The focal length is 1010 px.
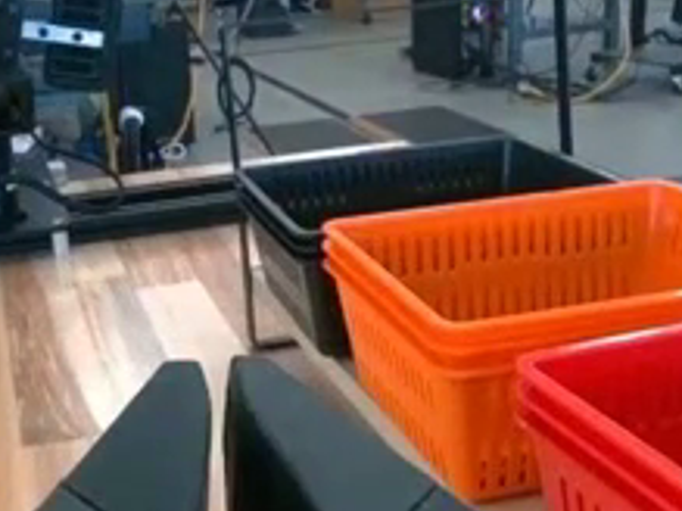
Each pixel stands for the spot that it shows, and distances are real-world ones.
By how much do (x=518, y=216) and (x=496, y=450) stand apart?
0.126m

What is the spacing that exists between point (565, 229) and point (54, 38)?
0.308 metres

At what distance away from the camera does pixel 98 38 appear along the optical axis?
0.582 meters

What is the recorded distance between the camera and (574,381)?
1.120 feet

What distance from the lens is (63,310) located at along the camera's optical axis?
25.10 inches

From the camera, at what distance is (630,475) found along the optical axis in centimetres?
28.3

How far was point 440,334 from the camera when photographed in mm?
350

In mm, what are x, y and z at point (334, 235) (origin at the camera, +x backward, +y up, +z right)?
(-422, 8, -4)

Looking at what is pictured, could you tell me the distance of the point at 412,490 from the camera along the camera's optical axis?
0.077m

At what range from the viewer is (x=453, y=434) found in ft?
1.213

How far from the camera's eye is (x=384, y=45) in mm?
5062

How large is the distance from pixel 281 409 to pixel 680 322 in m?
0.306

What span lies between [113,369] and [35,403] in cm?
5.4

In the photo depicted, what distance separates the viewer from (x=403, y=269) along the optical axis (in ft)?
1.486

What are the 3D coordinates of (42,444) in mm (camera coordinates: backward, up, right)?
(-484, -94, -147)

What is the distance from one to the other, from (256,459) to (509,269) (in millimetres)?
388

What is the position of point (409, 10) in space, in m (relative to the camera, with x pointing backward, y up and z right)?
(-5.018, 1.177, 0.306)

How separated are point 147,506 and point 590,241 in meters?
0.425

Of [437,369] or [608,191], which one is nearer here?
[437,369]
